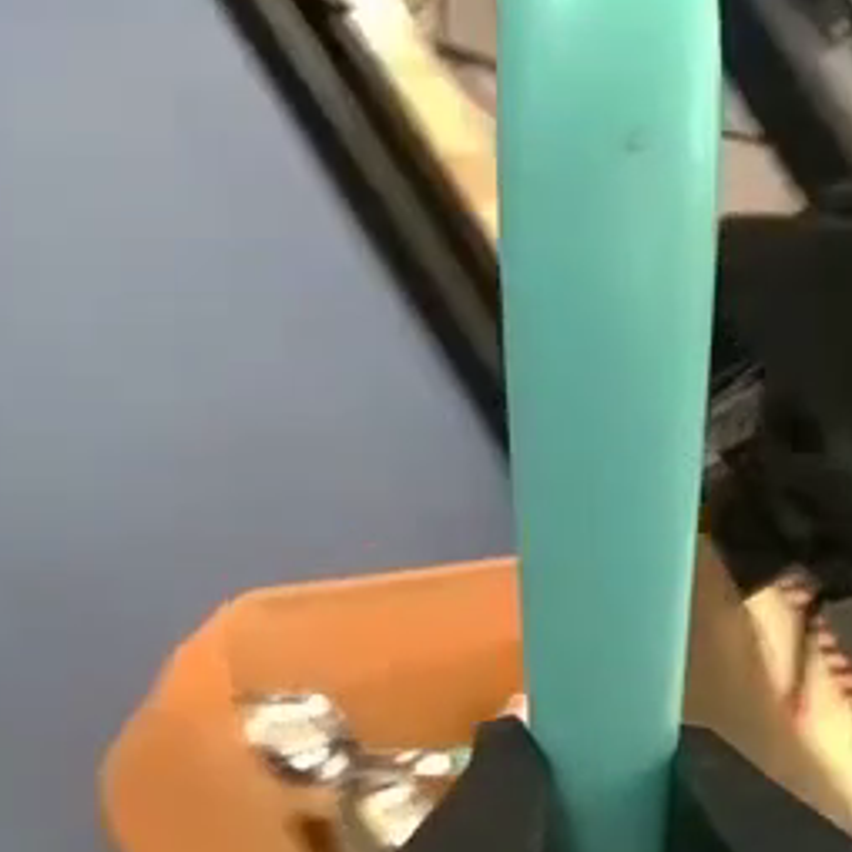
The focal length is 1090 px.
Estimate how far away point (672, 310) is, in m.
0.079
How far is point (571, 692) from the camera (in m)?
0.090
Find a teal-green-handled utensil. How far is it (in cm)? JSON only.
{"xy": [605, 31], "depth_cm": 7.1}
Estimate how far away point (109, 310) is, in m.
0.347
